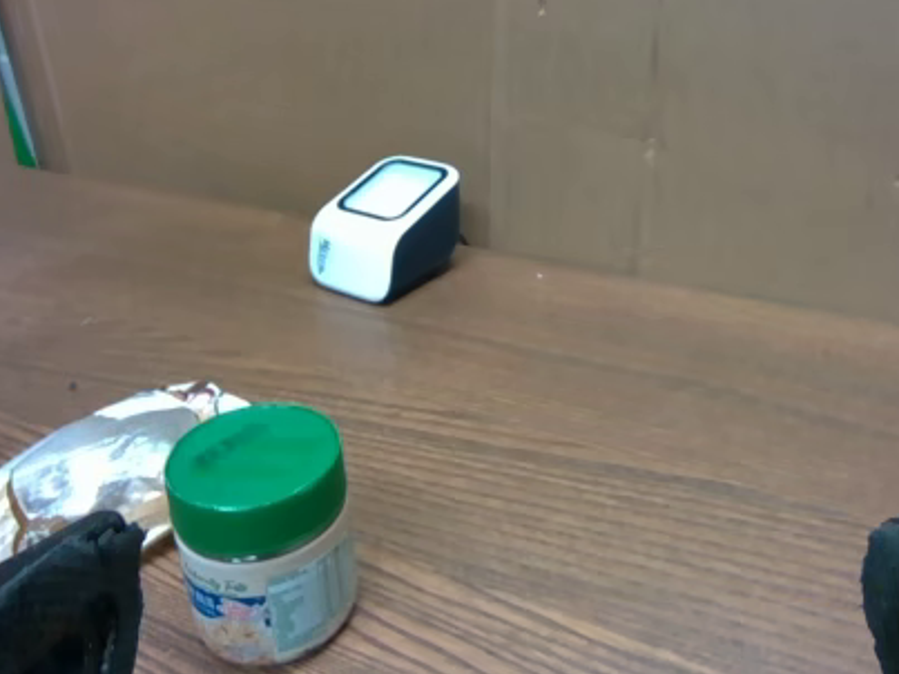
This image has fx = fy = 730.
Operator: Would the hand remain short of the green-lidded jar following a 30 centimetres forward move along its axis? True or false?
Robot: False
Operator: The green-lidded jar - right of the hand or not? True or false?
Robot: False
